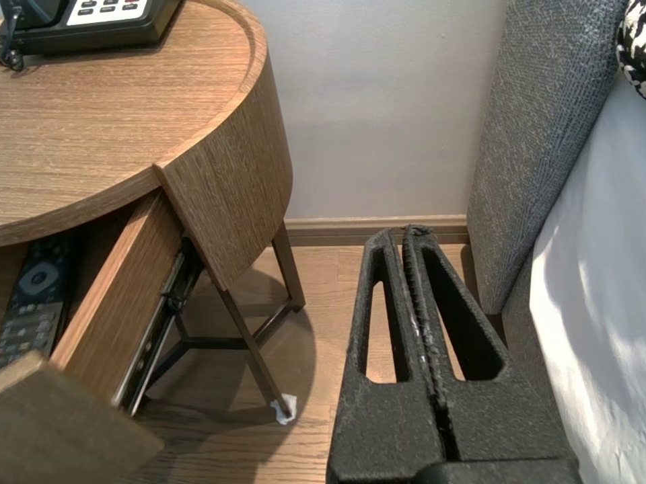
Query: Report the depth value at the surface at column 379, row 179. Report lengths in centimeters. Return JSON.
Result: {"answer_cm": 79.9}
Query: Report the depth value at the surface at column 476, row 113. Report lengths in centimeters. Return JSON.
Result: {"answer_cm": 65.3}
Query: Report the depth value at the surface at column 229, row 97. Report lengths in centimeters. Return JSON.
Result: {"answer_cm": 33.1}
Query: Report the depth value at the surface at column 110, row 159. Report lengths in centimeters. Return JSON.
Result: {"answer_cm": 30.5}
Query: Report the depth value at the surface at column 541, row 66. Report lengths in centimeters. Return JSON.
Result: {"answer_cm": 35.5}
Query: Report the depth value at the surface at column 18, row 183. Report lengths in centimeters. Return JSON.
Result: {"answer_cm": 29.8}
